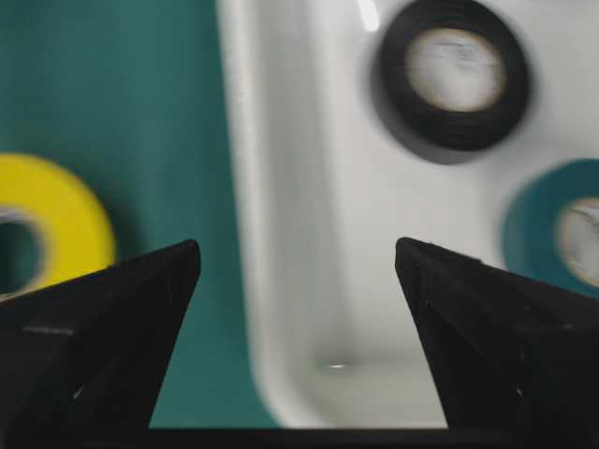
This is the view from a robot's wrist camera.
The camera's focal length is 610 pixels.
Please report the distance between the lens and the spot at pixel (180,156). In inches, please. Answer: 9.9 inches
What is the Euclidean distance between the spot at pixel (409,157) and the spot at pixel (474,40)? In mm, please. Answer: 56 millimetres
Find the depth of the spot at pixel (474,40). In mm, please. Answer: 256 millimetres
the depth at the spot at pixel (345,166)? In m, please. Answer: 0.258 metres
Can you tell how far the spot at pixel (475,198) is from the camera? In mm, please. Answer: 264 millimetres
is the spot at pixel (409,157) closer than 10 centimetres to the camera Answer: No
